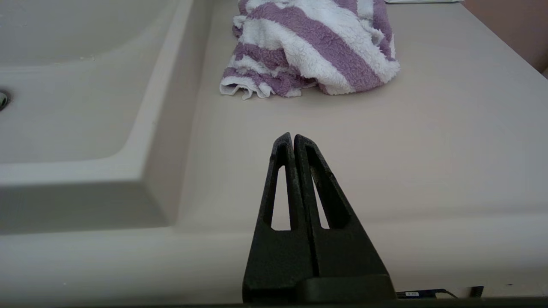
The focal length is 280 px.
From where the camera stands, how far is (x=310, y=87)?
295 mm

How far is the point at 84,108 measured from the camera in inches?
13.84

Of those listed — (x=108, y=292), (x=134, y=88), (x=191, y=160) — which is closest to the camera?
(x=108, y=292)

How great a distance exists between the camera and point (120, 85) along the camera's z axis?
0.365m

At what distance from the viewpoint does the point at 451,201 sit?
21.0 cm

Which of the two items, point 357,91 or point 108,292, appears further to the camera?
point 357,91

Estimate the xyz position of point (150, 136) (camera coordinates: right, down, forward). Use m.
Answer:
(-0.080, -0.012, 0.177)

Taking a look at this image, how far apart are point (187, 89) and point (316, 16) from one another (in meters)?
0.134

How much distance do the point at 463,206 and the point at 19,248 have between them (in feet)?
1.033

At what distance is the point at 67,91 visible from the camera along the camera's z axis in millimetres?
379

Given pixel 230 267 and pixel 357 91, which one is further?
pixel 357 91

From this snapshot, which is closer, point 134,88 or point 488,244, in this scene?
point 488,244

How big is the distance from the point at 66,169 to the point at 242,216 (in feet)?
0.370

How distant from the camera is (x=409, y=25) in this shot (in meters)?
0.378

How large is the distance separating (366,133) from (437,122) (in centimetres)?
7.2

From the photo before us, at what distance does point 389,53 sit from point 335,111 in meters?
0.083

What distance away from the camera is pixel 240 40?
305 mm

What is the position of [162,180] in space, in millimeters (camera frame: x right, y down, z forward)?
(-76, 17, 185)

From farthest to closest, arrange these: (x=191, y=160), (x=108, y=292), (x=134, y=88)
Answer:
(x=134, y=88)
(x=191, y=160)
(x=108, y=292)

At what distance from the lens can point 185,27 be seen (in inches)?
10.25

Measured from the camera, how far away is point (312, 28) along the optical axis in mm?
240

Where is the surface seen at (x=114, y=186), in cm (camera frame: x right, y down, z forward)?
(-9.2, 1.8, 15.7)

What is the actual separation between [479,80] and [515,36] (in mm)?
383
